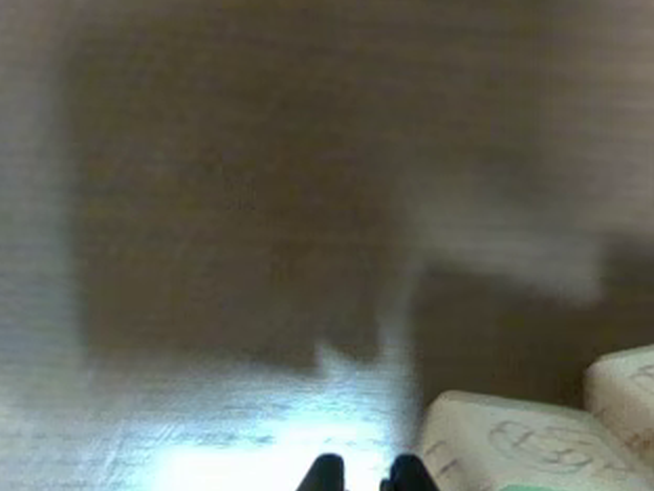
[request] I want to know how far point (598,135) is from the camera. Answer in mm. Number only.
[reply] 109
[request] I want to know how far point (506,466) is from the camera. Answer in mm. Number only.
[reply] 95
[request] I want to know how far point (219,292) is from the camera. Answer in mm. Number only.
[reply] 108
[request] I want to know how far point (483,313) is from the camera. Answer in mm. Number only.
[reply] 113
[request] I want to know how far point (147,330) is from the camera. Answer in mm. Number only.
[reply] 108
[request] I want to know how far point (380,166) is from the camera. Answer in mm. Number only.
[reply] 107
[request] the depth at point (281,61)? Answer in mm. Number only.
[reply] 102
